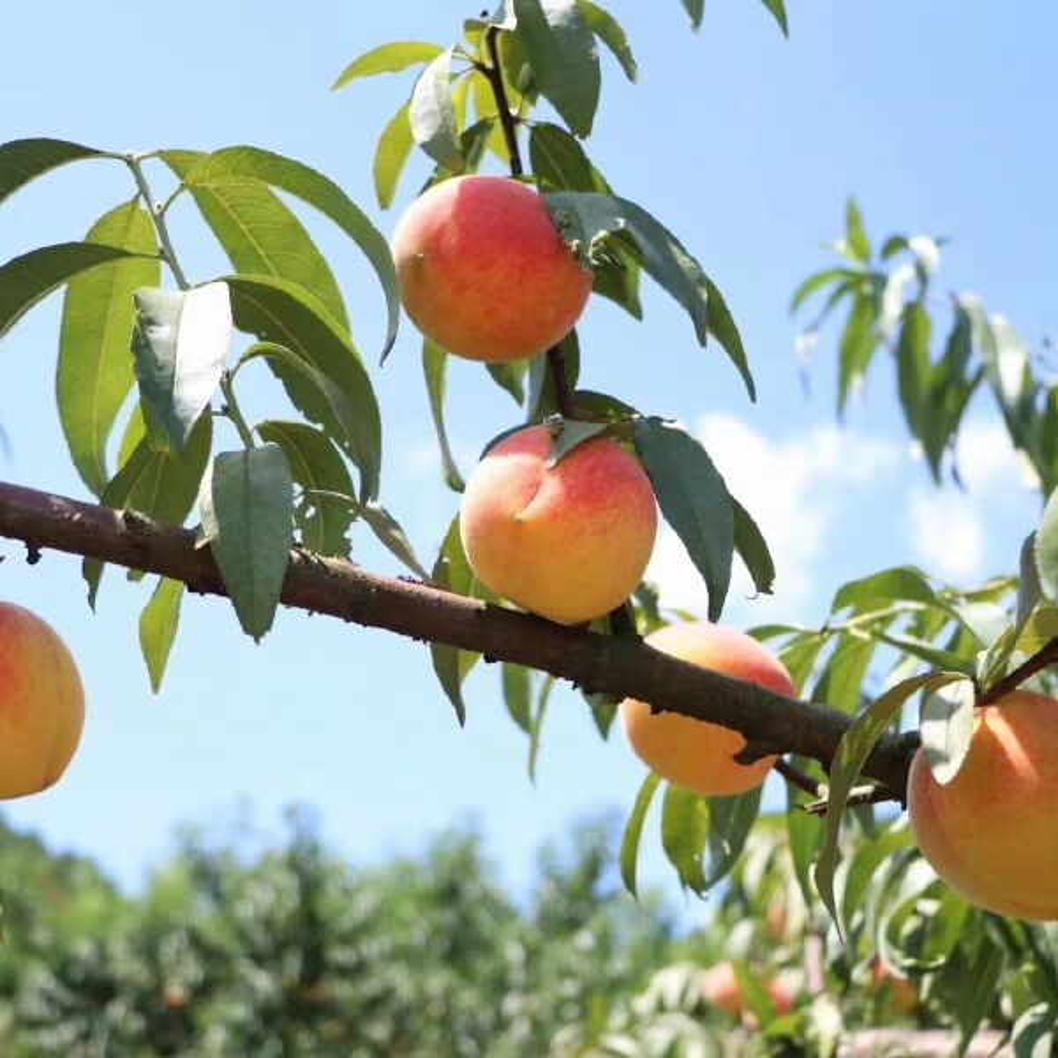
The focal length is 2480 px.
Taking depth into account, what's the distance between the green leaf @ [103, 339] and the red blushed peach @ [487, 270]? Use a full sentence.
As the crow flies, the green leaf @ [103, 339] to the red blushed peach @ [487, 270] is 144 mm.
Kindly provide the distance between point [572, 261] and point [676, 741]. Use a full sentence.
The real-world distance between point [572, 261] and point [676, 741] is approximately 192 mm.
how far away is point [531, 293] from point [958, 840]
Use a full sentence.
In the real scene, point [958, 840] and point [531, 293] are separated by 236 mm, point to point.
